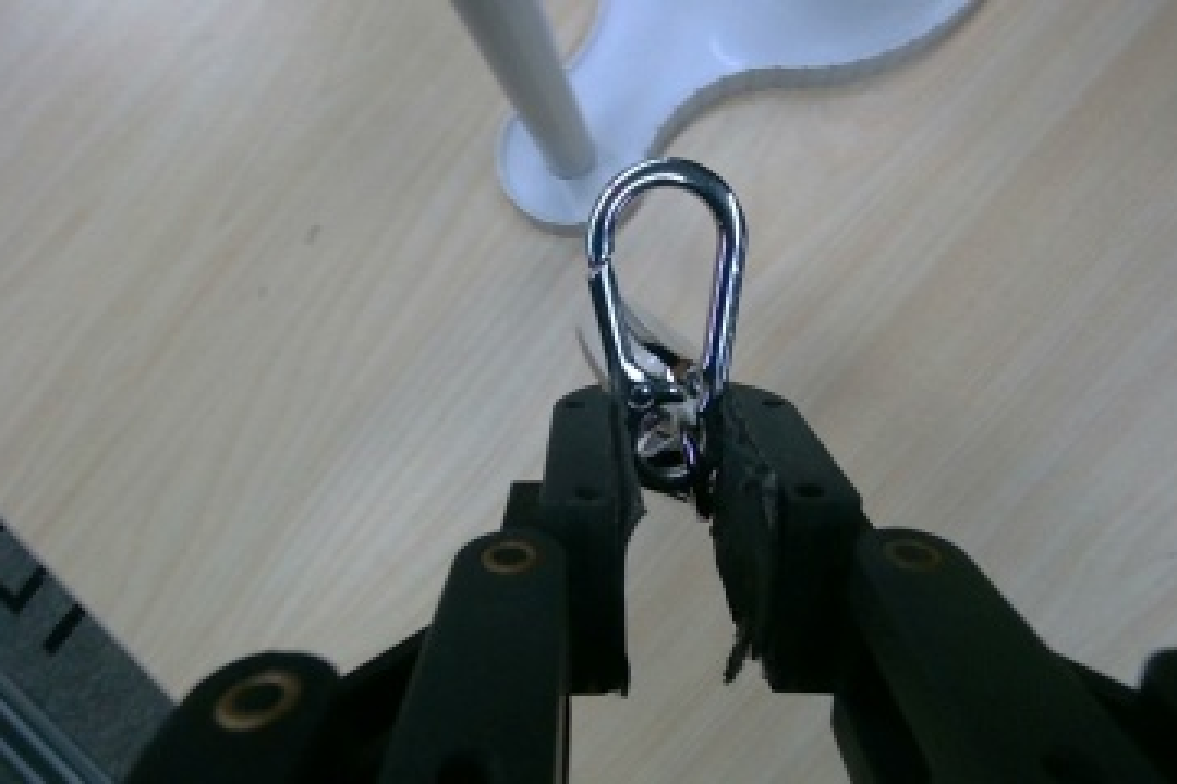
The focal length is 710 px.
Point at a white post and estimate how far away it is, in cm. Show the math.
Position in the image: (531, 83)
Opposite edges: (508, 94), (561, 62)
Size in the image = sqrt((561 - 508)**2 + (94 - 62)**2) = 62 px
Actual size ~ 1.8 cm
Depth = focal length * actual size / size in the image = 710 * 1.8 / 62 = 20.6 cm
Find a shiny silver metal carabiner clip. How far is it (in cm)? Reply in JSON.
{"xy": [668, 285], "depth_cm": 28.0}
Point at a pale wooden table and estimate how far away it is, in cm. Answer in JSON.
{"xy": [210, 308], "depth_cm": 30.2}
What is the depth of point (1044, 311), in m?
0.263
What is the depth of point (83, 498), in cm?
30.5
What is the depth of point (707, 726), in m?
0.270
